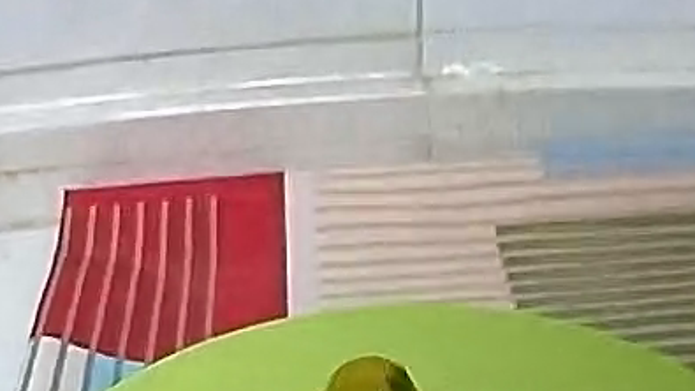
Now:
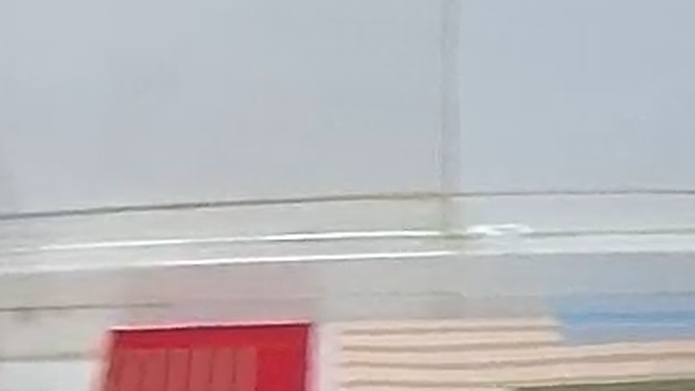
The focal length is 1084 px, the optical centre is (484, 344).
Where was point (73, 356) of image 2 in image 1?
[26, 224]
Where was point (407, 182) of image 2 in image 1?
[375, 23]
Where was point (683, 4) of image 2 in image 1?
out of view
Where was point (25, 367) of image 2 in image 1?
out of view
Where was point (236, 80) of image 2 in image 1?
out of view
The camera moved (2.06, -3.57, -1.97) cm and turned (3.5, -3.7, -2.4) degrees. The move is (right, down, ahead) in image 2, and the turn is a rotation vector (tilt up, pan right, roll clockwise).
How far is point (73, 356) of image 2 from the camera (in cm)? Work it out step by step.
In image 1: (26, 224)
Lens distortion: too large to triangulate
Depth ≈ 44.6 cm
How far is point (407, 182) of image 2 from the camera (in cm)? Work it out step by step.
In image 1: (375, 23)
Lens distortion: too large to triangulate
Depth ≈ 44.3 cm
